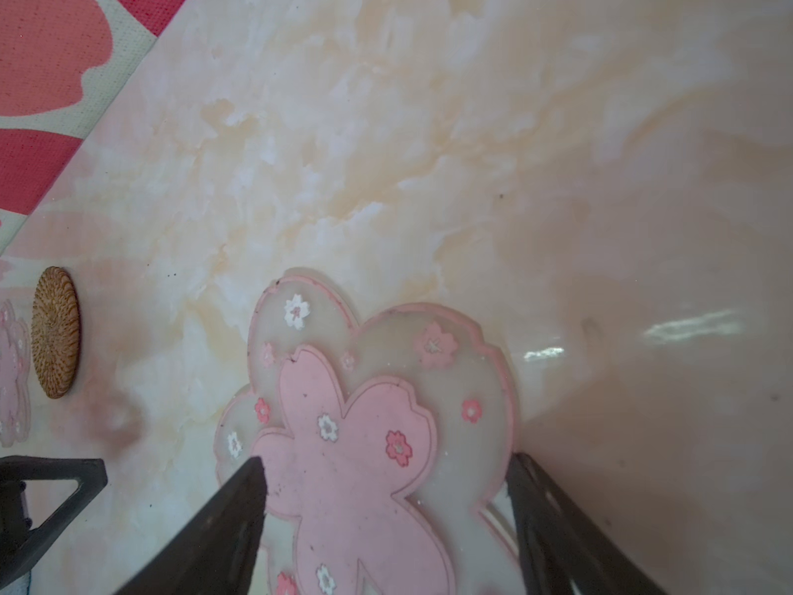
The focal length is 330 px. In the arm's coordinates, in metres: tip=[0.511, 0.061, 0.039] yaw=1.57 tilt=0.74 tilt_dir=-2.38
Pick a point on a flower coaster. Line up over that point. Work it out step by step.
Flower coaster: pixel (368, 438)
Spot straight below the gripper: (418, 443)
Gap right in the picture ≈ -0.021 m
Gap up in the picture ≈ -0.002 m
Picture right, in the arm's axes = (cos(yaw), sin(yaw)) = (cos(1.57), sin(1.57)) = (0.001, 1.000)
Picture up, in the arm's axes = (-sin(yaw), cos(yaw)) = (-1.000, 0.001)
Move = gap right × picture right + gap up × picture up = -0.021 × (0.001, 1.000) + (-0.002) × (-1.000, 0.001) = (0.002, -0.021) m
New position = tip + move = (0.511, 0.061) + (0.002, -0.021) = (0.513, 0.040) m
Length of the move = √(0.002² + (-0.021)²) = 0.021 m
Lined up before the move (within 0.02 m)? 0.021 ≥ 0.02, so no
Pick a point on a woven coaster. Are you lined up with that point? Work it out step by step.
Woven coaster: pixel (55, 332)
Spot straight below the gripper: (418, 443)
Gap right in the picture ≈ -0.345 m
Gap up in the picture ≈ 0.019 m
Picture right, in the arm's axes = (cos(yaw), sin(yaw)) = (cos(1.57), sin(1.57)) = (0.001, 1.000)
Picture up, in the arm's axes = (-sin(yaw), cos(yaw)) = (-1.000, 0.001)
Move = gap right × picture right + gap up × picture up = -0.345 × (0.001, 1.000) + 0.019 × (-1.000, 0.001) = (-0.019, -0.345) m
New position = tip + move = (0.511, 0.061) + (-0.019, -0.345) = (0.492, -0.284) m
Length of the move = √((-0.019)² + (-0.345)²) = 0.346 m
Lined up (within 0.02 m)? 0.346 ≥ 0.02, so no
